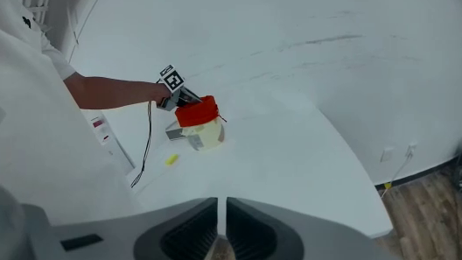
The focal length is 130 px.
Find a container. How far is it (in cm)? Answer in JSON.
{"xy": [199, 120], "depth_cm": 50.5}
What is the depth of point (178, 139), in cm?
76.8
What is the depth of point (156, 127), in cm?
98.1
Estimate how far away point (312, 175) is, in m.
0.271
